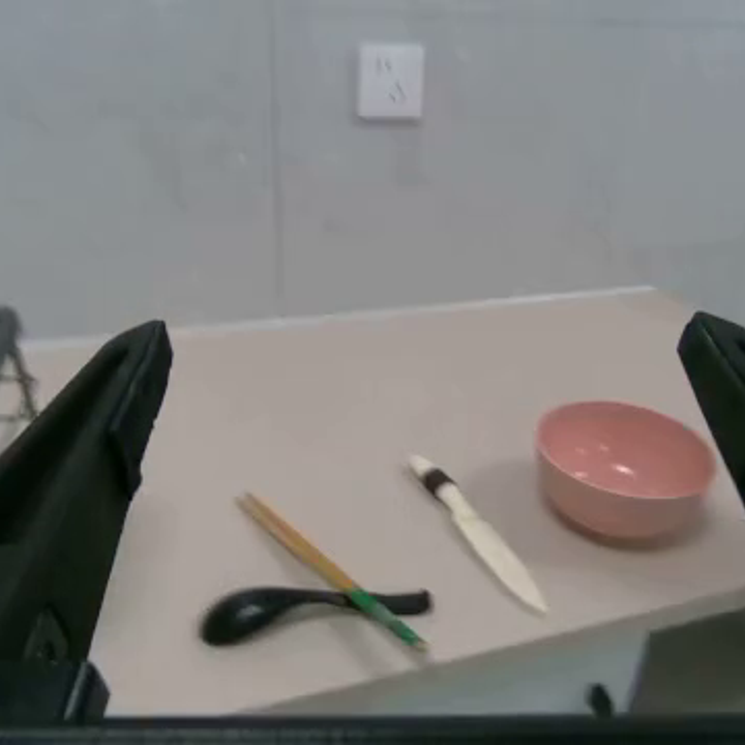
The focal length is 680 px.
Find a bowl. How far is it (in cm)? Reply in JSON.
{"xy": [626, 464], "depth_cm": 63.1}
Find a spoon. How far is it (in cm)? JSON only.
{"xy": [249, 609], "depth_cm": 46.7}
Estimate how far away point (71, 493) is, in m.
0.088
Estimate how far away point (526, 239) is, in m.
1.020
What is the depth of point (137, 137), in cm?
79.5
